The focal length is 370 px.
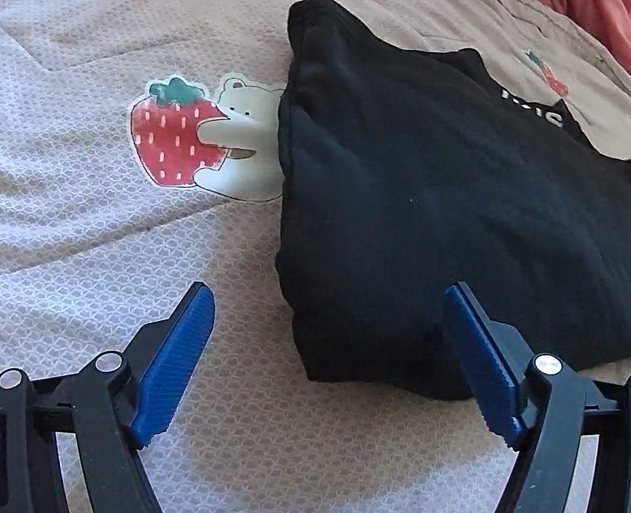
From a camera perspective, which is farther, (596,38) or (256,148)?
(596,38)

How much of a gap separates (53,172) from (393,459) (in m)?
0.188

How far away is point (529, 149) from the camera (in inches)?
7.96

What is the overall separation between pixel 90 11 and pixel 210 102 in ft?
0.372

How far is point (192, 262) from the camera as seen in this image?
14.4 centimetres

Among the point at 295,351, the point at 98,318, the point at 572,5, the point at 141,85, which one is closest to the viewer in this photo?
the point at 98,318

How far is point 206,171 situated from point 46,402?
12.2 cm

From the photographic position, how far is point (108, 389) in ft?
0.223

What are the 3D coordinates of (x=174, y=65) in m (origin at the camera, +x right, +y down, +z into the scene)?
(-0.080, -0.102, 0.175)

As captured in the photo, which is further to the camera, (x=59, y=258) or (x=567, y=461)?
(x=59, y=258)

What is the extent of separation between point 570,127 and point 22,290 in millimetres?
430

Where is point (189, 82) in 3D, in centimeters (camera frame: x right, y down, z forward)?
(-6.8, -9.0, 17.4)

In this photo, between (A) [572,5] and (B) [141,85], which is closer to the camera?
(B) [141,85]

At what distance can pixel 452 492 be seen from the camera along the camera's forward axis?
0.134m

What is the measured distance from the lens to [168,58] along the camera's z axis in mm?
175

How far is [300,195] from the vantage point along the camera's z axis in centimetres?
13.0

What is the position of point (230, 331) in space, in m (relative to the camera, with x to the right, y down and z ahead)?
(-0.032, 0.029, 0.138)

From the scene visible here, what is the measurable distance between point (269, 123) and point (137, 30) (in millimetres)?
106

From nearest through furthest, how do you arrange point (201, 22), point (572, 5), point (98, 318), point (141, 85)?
point (98, 318) < point (141, 85) < point (201, 22) < point (572, 5)

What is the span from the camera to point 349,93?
0.530ft

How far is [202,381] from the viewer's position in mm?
126

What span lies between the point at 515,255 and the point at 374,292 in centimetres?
7.6

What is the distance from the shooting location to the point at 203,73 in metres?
0.180
